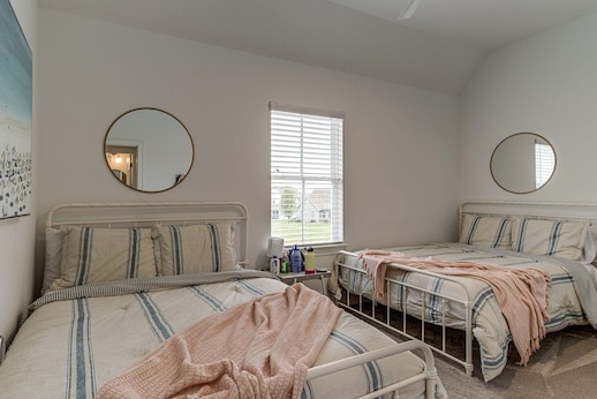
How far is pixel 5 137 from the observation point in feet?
4.43

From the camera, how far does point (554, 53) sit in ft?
11.7

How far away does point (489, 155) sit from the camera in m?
4.15

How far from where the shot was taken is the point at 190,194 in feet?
9.43

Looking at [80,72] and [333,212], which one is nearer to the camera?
[80,72]

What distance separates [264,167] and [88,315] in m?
1.88

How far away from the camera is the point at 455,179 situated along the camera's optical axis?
4492mm

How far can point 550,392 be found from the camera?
2.15 metres

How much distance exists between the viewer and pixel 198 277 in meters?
2.35

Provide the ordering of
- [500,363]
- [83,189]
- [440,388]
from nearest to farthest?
[440,388] → [500,363] → [83,189]

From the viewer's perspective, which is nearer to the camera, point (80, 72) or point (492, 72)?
point (80, 72)

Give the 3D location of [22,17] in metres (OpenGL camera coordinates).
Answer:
(-1.45, 0.95, -1.75)

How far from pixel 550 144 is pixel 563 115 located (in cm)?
30

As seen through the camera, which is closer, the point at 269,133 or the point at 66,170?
the point at 66,170

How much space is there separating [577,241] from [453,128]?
190 cm

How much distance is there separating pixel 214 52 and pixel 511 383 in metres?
3.28

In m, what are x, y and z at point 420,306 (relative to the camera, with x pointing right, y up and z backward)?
(0.89, -0.78, -2.58)

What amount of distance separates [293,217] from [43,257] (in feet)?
6.64

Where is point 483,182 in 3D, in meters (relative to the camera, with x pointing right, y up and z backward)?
(2.22, 0.20, -4.21)

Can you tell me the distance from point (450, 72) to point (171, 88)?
10.5 ft

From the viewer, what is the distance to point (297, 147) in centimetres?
340

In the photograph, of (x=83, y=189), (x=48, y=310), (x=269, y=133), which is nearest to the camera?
(x=48, y=310)

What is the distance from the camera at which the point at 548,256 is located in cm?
324
